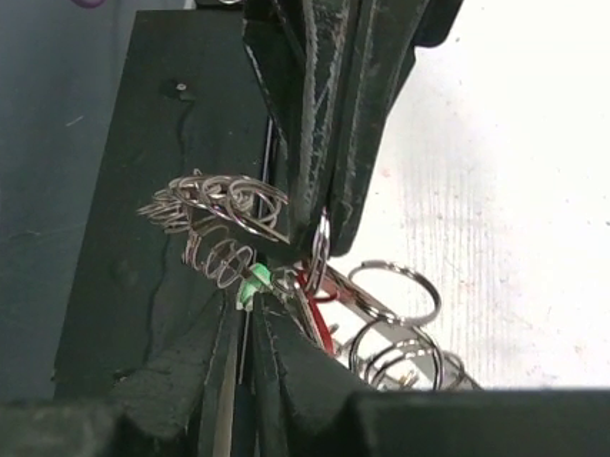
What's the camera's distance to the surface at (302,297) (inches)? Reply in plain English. The surface at (302,297) is at a depth of 5.4 inches.
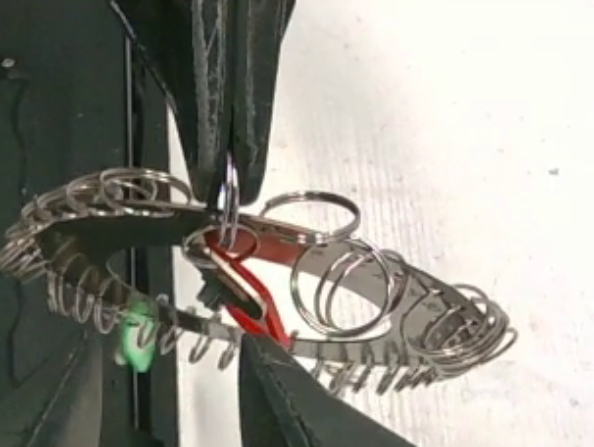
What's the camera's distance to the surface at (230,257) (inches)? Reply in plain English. The surface at (230,257) is at a depth of 6.2 inches.
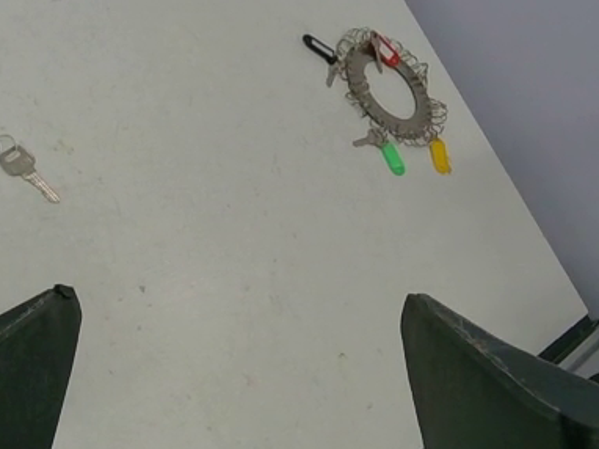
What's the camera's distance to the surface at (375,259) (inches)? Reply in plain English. The surface at (375,259) is at a depth of 24.4 inches.
